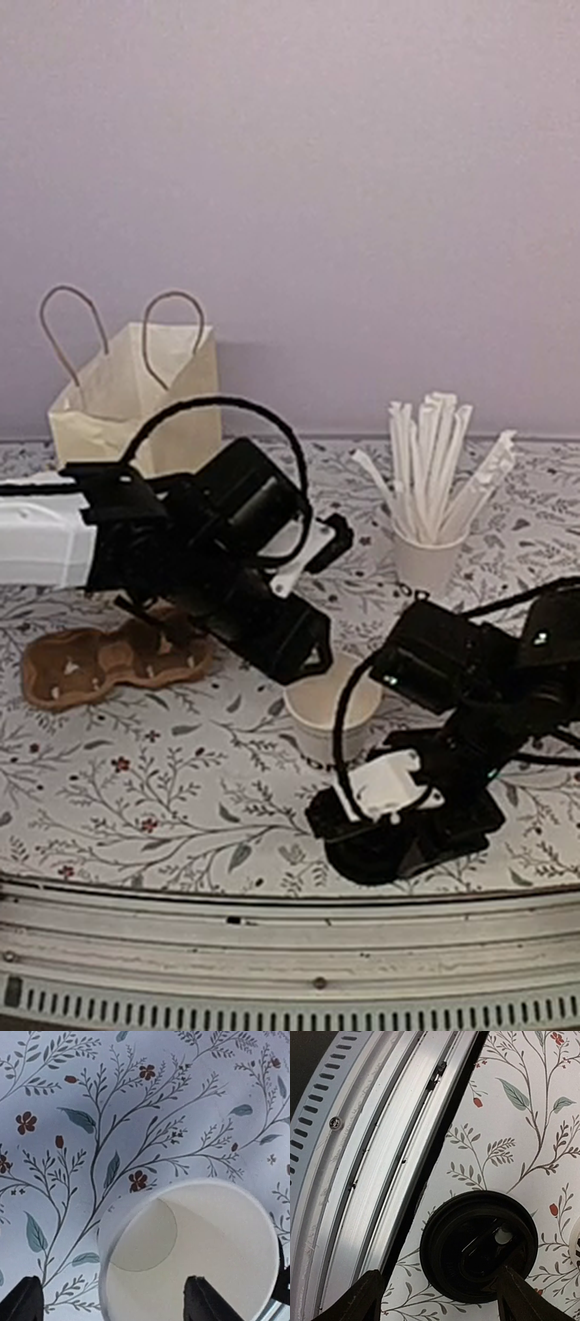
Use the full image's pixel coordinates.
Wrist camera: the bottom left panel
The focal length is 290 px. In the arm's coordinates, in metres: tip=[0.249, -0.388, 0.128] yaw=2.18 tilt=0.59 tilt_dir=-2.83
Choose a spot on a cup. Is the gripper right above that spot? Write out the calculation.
Cup: at (202, 1260)
Where the gripper would land: (83, 1231)
Gap right in the image ~ 0.072 m
Gap up in the image ~ -0.015 m
Image right, in the arm's axes = (cos(yaw), sin(yaw)) = (cos(2.18), sin(2.18)) = (-0.572, 0.820)
Image up, in the arm's axes = (-sin(yaw), cos(yaw)) = (-0.820, -0.572)
Move = gap right * image right + gap up * image up = 0.072 * (-0.572, 0.820) + (-0.015) * (-0.820, -0.572) = (-0.029, 0.068) m
Target = tip + move = (0.249, -0.388) + (-0.029, 0.068) = (0.220, -0.320) m
Distance to move = sqrt((-0.029)**2 + 0.068**2) = 0.074 m
Lined up (within 0.02 m)? 0.074 >= 0.02, so no
